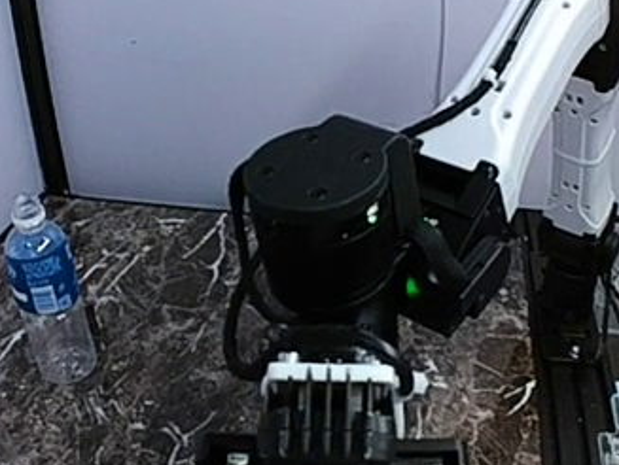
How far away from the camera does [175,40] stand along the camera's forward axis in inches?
34.44

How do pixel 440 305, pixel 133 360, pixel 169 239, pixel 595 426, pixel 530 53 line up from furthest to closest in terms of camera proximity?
pixel 169 239
pixel 133 360
pixel 595 426
pixel 530 53
pixel 440 305

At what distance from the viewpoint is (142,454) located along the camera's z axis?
1.847ft

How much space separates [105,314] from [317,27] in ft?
1.488

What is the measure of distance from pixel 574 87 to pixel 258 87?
50.5 centimetres

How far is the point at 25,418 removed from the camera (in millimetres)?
590

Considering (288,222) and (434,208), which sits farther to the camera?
(434,208)

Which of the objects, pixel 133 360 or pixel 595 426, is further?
pixel 133 360

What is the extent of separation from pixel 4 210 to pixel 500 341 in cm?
71.7

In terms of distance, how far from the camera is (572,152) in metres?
0.538

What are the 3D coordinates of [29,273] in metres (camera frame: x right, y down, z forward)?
(-0.255, 0.040, 0.557)

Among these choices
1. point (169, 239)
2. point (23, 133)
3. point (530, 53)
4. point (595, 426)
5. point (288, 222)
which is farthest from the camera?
point (23, 133)

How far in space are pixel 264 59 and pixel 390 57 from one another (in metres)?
0.173

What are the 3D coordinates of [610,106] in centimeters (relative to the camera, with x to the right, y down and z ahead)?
(24.5, -9.8, 48.3)

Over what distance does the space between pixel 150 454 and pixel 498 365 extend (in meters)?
0.360

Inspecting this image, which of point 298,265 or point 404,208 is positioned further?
point 404,208

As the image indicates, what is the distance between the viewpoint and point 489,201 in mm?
320

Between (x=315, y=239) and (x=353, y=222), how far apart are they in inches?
0.60

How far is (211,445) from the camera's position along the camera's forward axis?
23.4 centimetres

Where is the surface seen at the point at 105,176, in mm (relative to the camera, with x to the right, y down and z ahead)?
(-335, -90, 1030)

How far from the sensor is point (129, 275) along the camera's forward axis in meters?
0.796

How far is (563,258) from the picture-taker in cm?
65.2

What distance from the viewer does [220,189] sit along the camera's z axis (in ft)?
3.272
